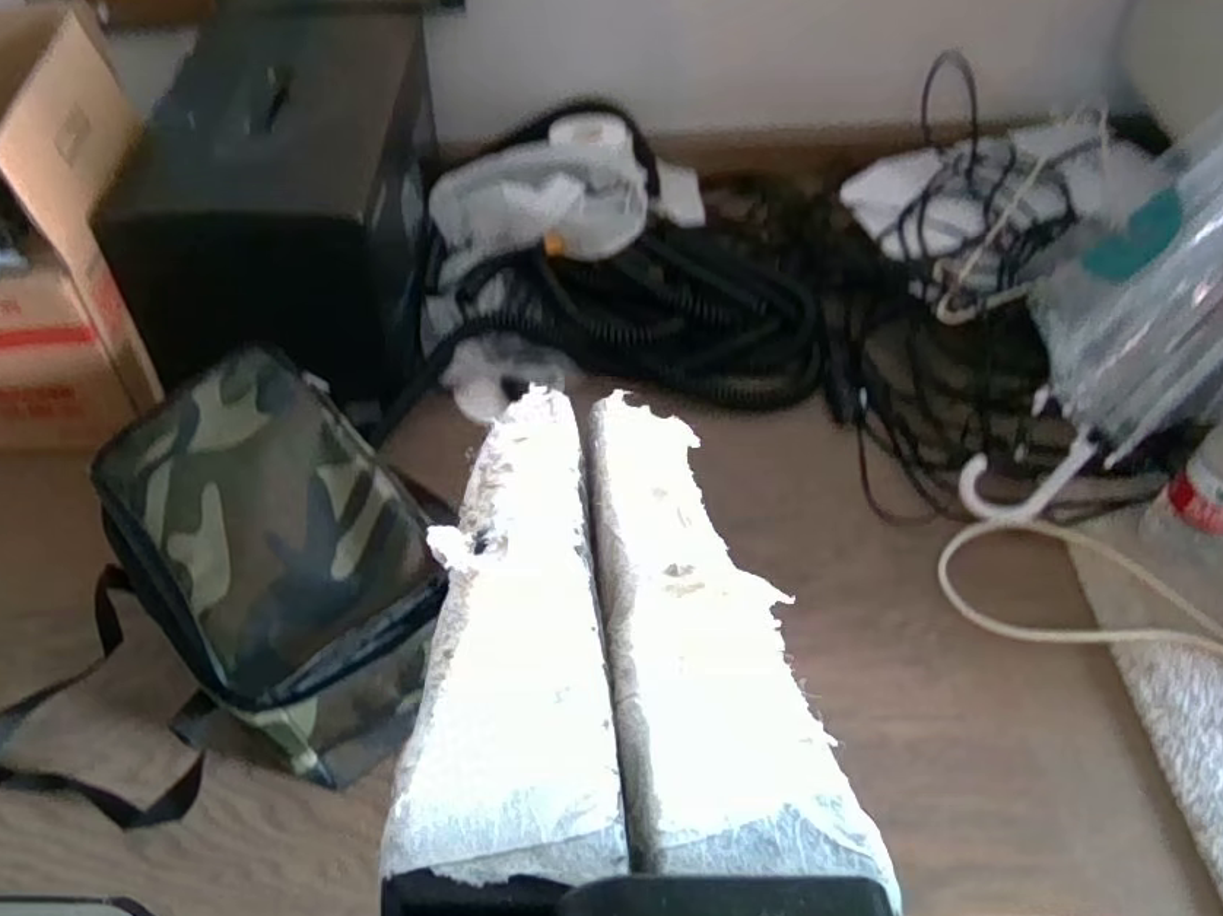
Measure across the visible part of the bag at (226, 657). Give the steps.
Actual size ≈ 34.9 cm
Opposite edges: (161, 822), (329, 400)
Apparent size = √((329 - 161)² + (822 - 400)²) = 454 px
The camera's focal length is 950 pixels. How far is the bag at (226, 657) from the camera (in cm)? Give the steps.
Depth = focal length · actual size / apparent size = 950 · 34.9 / 454 = 73.0 cm
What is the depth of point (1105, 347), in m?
0.718
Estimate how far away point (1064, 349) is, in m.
0.748
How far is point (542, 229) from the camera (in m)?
0.996
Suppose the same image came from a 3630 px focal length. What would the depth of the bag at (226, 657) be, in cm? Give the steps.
Depth = focal length · actual size / apparent size = 3630 · 34.9 / 454 = 279.0 cm
